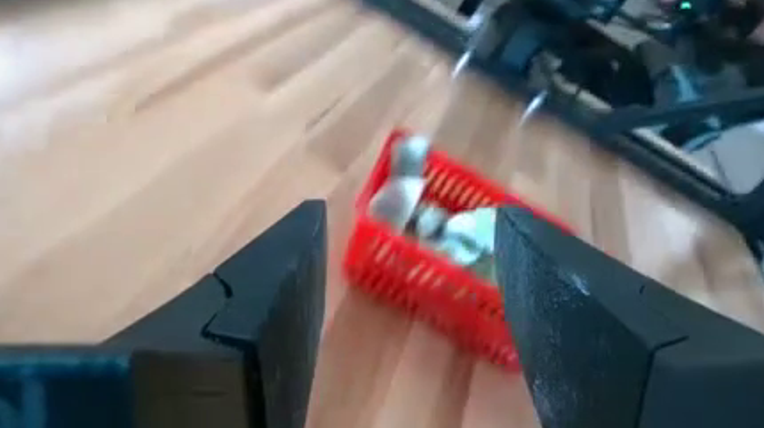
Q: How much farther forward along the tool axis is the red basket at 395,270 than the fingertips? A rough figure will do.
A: 7 in
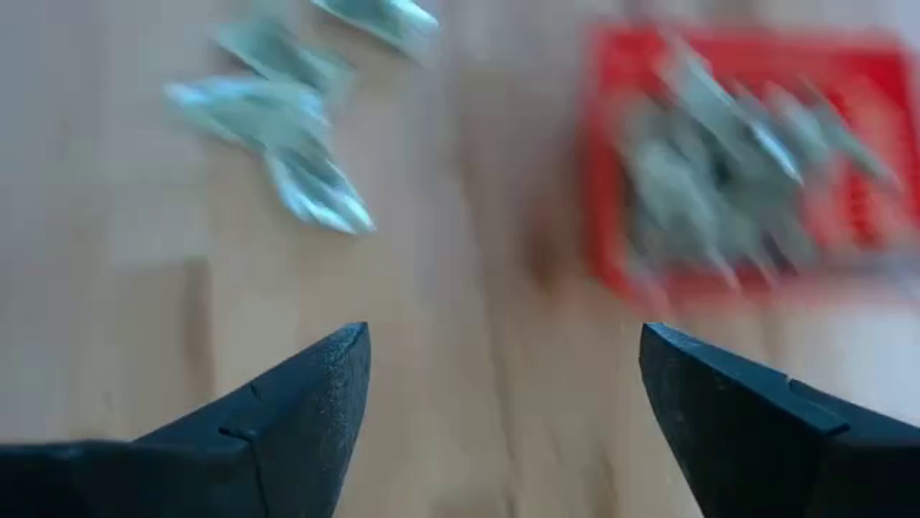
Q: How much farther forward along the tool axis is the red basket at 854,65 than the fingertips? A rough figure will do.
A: 6 in
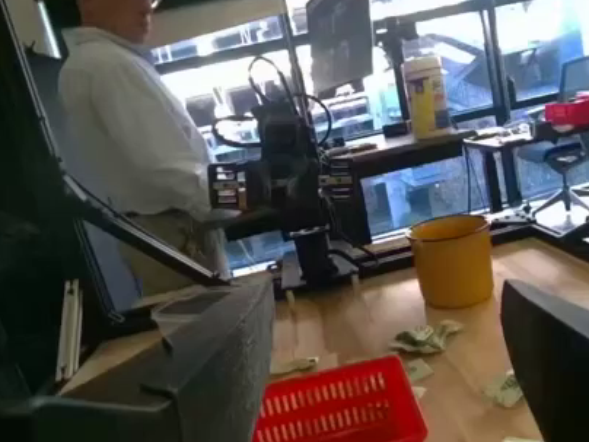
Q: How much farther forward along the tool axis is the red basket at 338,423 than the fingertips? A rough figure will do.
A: 9 in
